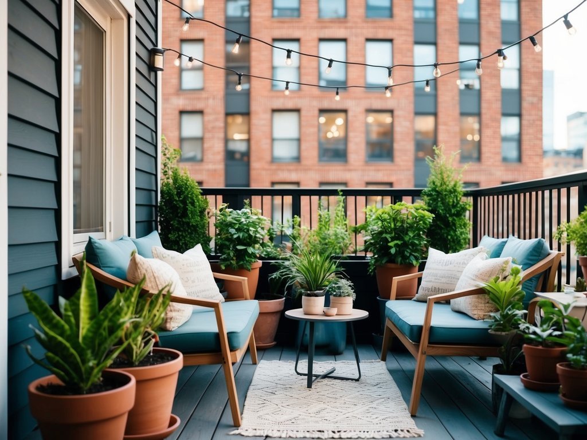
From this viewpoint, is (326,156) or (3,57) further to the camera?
(326,156)

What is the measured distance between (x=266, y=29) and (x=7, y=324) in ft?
42.0

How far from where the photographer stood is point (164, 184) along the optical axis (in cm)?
465

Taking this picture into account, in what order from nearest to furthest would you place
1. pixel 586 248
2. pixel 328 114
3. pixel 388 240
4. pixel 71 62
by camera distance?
1. pixel 586 248
2. pixel 71 62
3. pixel 388 240
4. pixel 328 114

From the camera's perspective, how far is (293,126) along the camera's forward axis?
1405 centimetres

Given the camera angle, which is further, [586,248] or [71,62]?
[71,62]

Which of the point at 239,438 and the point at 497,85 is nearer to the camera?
the point at 239,438

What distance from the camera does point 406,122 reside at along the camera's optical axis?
14.1m

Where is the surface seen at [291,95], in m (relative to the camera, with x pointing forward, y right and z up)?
(13.96, -0.05, 3.08)

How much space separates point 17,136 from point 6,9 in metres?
0.48

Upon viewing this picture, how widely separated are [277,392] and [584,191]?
2.03 m

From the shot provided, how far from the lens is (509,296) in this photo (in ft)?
9.40

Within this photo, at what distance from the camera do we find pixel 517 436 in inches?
99.5

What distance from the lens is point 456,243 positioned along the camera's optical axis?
4.70 metres

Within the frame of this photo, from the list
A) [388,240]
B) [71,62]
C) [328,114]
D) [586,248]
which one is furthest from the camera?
[328,114]

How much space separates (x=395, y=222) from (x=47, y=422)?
3.12 m

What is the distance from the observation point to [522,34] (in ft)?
48.1

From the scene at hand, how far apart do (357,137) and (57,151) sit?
463 inches

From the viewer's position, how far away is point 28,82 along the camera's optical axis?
2.37 metres

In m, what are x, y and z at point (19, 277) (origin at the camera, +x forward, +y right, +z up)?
(2.28, -1.11, -0.23)

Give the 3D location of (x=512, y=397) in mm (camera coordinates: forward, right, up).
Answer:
(2547, 983, -795)

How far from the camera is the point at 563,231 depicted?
2.79 meters

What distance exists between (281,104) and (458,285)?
438 inches
